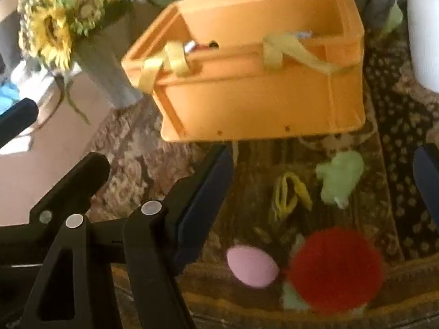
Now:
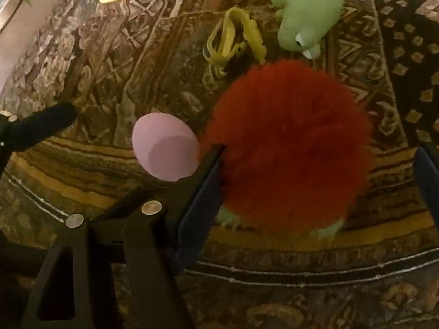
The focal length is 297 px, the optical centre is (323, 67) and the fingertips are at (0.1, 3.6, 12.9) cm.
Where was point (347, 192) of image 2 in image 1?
[370, 290]
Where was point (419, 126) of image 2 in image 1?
[411, 248]
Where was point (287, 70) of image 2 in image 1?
[338, 236]
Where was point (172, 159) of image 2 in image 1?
[261, 276]
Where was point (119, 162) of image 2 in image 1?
[210, 273]
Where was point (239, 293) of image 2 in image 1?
out of view
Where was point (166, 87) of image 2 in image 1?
[240, 223]
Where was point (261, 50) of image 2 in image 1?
[309, 203]
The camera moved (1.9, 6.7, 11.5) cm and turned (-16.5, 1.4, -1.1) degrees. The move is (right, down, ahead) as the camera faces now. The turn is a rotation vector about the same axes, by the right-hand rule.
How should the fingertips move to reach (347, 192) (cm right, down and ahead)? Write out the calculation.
Same point in image 1: (370, 290)
Lens distortion: too large to triangulate
Depth by eye ≈ 11.0 cm
Right of the camera ≈ 1.0 cm
Down from the camera ≈ 5.0 cm
Offset = (right, down, depth) - fingertips = (1.0, 5.0, 11.0) - (0.1, 3.6, 12.9) = (0.9, 1.4, -1.9) cm
Would the fingertips close on that exact spot? yes
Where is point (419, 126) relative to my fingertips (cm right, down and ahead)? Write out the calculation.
Same point in image 1: (411, 248)
Lens distortion: too large to triangulate
Depth by eye ≈ 17.2 cm
Right of the camera ≈ 5.9 cm
Down from the camera ≈ 3.6 cm
Offset = (right, down, depth) - fingertips = (5.9, 3.6, 17.2) - (0.1, 3.6, 12.9) = (5.8, 0.0, 4.3) cm
Would the fingertips close on that exact spot? no
